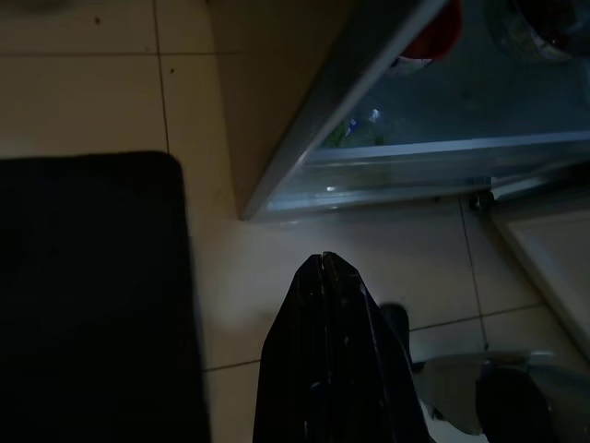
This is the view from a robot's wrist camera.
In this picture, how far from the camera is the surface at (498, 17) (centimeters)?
40.8 centimeters.

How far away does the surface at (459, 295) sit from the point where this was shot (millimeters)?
721 millimeters.

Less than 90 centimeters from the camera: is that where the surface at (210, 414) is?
Yes.

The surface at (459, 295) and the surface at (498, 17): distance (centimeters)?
49.7 centimeters.

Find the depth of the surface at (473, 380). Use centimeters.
39.8 centimeters.

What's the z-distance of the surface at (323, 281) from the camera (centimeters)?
9.0 centimeters.

